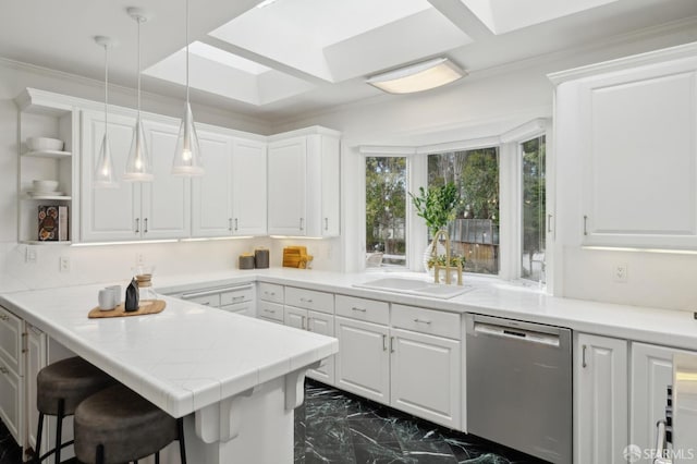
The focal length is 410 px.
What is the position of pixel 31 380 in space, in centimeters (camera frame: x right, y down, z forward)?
(-178, 83, 230)

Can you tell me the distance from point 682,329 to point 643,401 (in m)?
0.38

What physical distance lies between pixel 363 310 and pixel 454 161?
171 cm

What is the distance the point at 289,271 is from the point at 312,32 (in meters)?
2.14

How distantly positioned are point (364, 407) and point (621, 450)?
163 centimetres

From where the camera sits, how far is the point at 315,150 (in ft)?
12.5

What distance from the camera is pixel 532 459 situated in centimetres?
238

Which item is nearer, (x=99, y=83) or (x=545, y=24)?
(x=545, y=24)

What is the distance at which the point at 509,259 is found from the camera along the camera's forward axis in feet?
11.2

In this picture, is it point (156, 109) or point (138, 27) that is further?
point (156, 109)

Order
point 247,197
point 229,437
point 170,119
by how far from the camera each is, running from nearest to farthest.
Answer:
point 229,437
point 170,119
point 247,197

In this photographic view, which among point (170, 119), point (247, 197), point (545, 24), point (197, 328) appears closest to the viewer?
point (197, 328)

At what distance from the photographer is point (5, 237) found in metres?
2.86

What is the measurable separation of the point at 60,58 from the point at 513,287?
144 inches

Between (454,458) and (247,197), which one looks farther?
(247,197)

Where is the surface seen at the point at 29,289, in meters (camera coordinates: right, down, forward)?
(-2.28, 0.41, 2.93)

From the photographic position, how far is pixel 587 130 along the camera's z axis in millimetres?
2268

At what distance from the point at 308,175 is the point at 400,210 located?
3.24 ft

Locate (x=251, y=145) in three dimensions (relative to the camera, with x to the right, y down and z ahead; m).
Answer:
(-0.95, -0.85, 4.01)

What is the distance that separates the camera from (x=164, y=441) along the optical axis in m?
1.49

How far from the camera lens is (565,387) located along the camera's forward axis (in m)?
2.14

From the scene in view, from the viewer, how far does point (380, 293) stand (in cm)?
291

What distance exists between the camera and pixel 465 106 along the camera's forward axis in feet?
10.4
